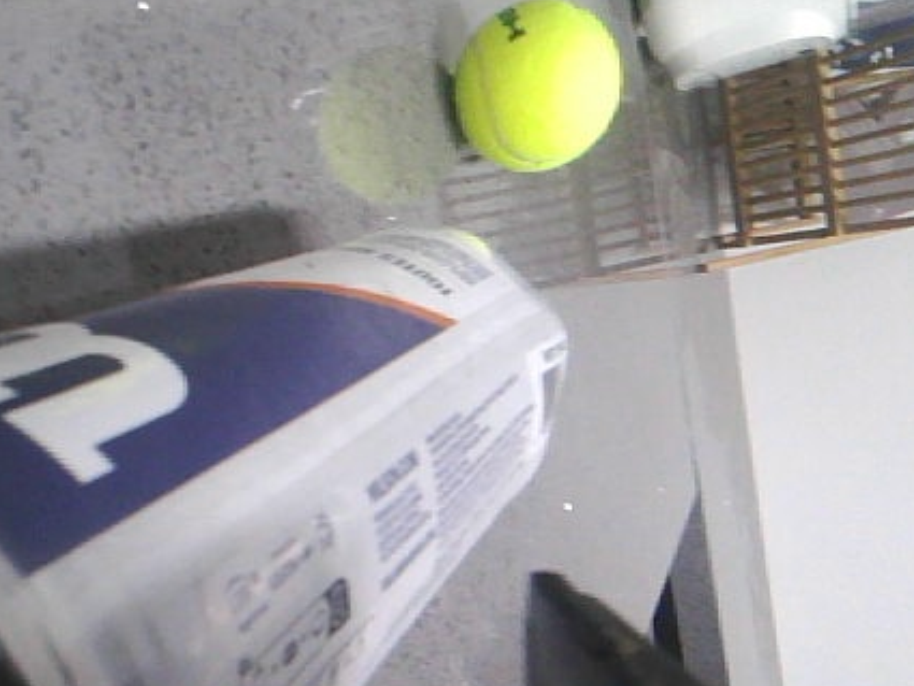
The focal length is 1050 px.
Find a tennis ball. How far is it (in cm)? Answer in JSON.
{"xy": [540, 74], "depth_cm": 40.2}
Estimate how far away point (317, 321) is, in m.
0.158
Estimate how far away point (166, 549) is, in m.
0.107
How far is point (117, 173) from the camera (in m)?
0.221
